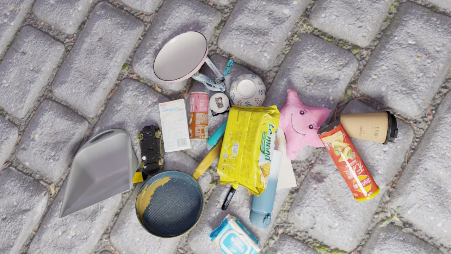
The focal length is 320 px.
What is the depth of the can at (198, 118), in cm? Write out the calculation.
Edges: (198, 91), (198, 140)
Actual size ≈ 14.8 cm
Size in the image = 140 - 91 = 49 px
Depth = focal length * actual size / size in the image = 320 * 14.8 / 49 = 96.7 cm
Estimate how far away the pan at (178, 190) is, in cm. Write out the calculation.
Edges: (221, 139), (147, 231)
Actual size ≈ 35.0 cm
Size in the image = sqrt((221 - 147)^2 + (231 - 139)^2) = 118 px
Depth = focal length * actual size / size in the image = 320 * 35.0 / 118 = 94.9 cm
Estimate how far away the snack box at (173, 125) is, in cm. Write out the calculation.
Edges: (171, 101), (178, 150)
Actual size ≈ 15.8 cm
Size in the image = sqrt((178 - 171)^2 + (150 - 101)^2) = 49 px
Depth = focal length * actual size / size in the image = 320 * 15.8 / 49 = 103.2 cm
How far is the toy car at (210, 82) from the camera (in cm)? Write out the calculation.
Edges: (191, 76), (226, 88)
Actual size ≈ 11.2 cm
Size in the image = sqrt((226 - 191)^2 + (88 - 76)^2) = 37 px
Depth = focal length * actual size / size in the image = 320 * 11.2 / 37 = 96.9 cm
